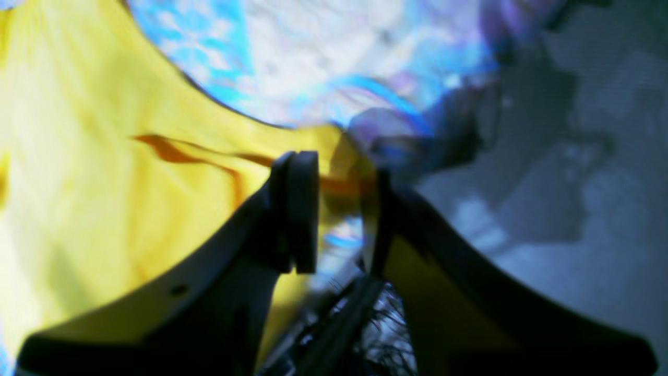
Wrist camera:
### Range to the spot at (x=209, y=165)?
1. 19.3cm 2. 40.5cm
1

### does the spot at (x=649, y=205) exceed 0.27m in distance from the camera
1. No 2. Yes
1

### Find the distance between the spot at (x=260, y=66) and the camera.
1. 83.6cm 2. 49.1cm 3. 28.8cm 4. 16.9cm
4

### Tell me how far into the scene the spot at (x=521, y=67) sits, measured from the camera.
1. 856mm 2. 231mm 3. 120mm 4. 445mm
3

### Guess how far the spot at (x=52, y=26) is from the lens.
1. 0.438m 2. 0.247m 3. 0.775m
2

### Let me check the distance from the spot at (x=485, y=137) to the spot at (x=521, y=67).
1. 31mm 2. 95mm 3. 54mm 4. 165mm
1

